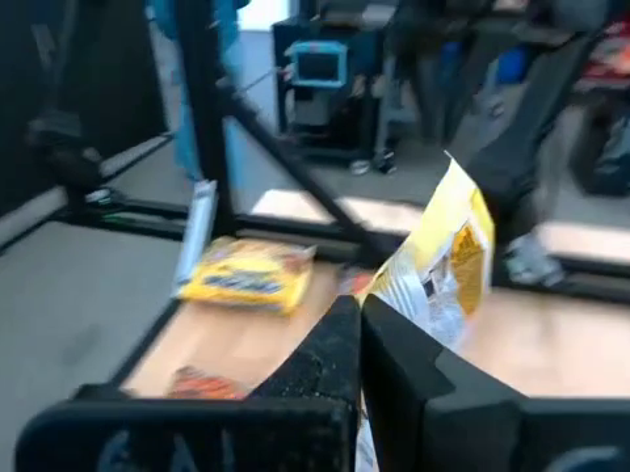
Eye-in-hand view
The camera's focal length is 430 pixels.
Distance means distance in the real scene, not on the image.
- pixel column 80, row 255 to pixel column 345, row 163 straight line: 168.5 centimeters
- pixel column 96, row 110 to pixel column 200, row 227 straight line: 251.7 centimeters
- pixel column 211, row 346 to pixel column 277, row 349 straight line: 7.3 centimeters
- pixel column 381, row 329 or pixel column 96, row 110 in front: pixel column 381, row 329
- camera range to pixel column 345, row 163: 286.1 centimeters
- pixel column 277, row 349 distance to camera: 45.6 centimeters
- camera range to pixel column 200, row 227: 54.9 centimeters
- distant one of pixel column 211, row 346, pixel column 80, row 255: pixel column 80, row 255
